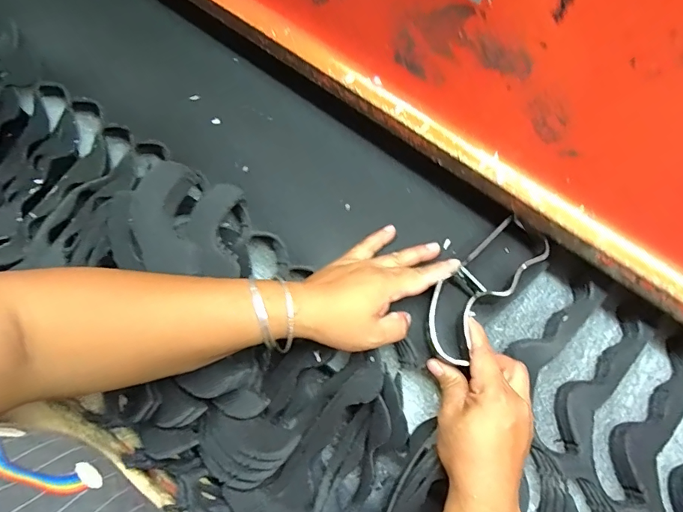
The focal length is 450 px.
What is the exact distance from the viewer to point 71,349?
307 millimetres

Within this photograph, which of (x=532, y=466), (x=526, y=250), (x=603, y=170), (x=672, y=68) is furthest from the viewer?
(x=526, y=250)

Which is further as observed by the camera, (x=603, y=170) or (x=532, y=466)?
(x=532, y=466)

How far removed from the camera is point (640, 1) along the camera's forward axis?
9.72 inches

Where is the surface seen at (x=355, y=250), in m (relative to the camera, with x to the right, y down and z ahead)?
(0.014, -0.005, 0.429)

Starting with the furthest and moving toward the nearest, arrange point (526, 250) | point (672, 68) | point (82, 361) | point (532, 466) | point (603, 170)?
point (526, 250), point (532, 466), point (603, 170), point (82, 361), point (672, 68)

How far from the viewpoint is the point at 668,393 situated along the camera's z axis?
40.8cm

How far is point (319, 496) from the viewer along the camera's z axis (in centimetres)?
39.6

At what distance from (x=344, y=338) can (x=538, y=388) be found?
0.661ft

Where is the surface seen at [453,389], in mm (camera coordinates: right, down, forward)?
(97, 115, 382)

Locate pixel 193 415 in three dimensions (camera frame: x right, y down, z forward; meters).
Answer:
(-0.123, 0.133, 0.375)

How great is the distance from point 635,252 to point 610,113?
132mm

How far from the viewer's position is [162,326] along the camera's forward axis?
331 millimetres

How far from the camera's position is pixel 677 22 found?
9.48 inches

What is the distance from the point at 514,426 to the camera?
0.341 m

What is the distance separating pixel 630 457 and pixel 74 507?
0.411 m

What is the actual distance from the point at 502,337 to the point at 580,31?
0.275 m

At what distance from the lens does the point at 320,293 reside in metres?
0.372

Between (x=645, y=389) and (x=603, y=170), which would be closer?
(x=603, y=170)

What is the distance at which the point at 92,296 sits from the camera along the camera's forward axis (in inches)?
12.51

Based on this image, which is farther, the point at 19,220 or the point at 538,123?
the point at 19,220

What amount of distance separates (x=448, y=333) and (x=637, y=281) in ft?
0.544

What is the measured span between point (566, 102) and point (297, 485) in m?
0.375
